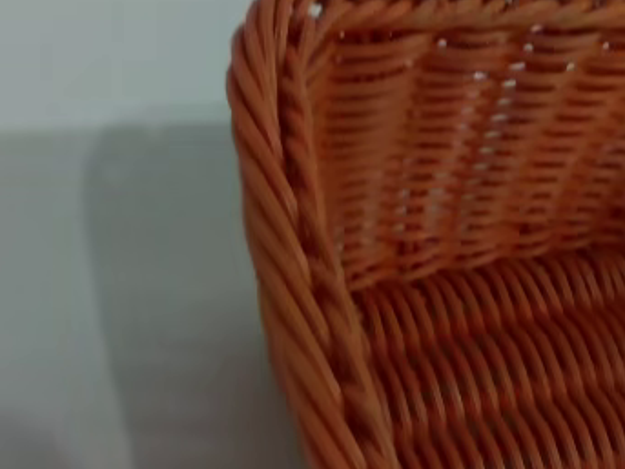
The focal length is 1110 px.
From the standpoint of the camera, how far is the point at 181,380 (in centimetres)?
28.6

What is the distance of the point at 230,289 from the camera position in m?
0.306

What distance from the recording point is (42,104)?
1.030 feet

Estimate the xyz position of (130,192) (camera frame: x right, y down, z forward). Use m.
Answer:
(-0.051, -0.012, 0.310)

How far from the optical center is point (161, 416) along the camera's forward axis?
27.9cm

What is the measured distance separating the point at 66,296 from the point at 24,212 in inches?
1.04

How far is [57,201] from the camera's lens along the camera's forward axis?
0.299 meters

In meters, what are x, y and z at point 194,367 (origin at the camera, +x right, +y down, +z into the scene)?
(-0.031, 0.035, 0.290)

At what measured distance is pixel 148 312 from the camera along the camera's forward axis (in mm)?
292

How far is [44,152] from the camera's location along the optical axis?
306 mm

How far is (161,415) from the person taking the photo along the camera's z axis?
0.280 metres

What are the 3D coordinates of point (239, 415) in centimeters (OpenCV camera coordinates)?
(-1.9, 4.7, 28.9)

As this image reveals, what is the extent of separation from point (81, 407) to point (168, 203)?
0.068m

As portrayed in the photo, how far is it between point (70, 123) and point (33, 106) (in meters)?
0.011

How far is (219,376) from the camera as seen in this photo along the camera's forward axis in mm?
291
